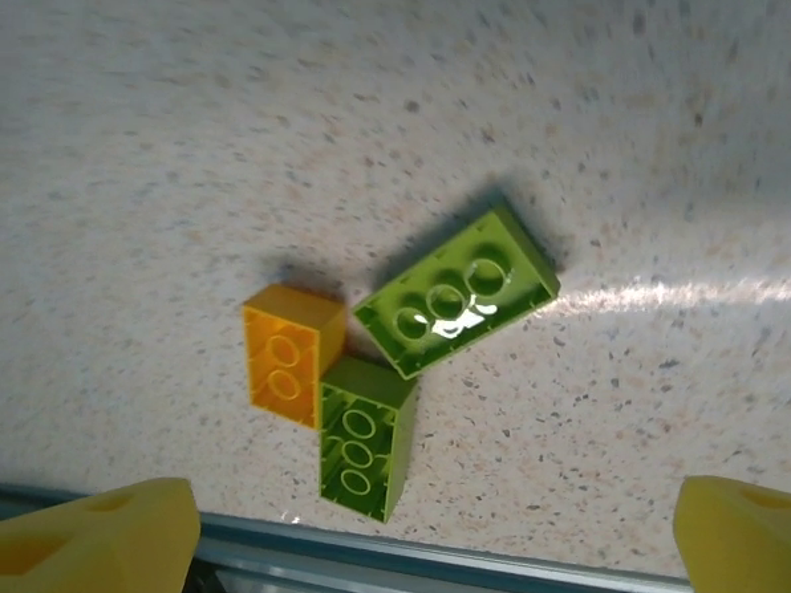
Verify: TCP axis passes within 1 in of the orange brick @ (293, 354). No
Which way and how far, horizontally and vertically, to line the fingers up with the rail @ (465, 575) (inches)? Number only. Use signs: + is left and up. [-0.7, -6.5]
How far forward is the orange brick @ (293, 354), measured from the fingertips along where the gripper points (inches)? Number only. 3.8
Estimate the camera's range to the rail @ (465, 575). [inches] Number only. 10.3
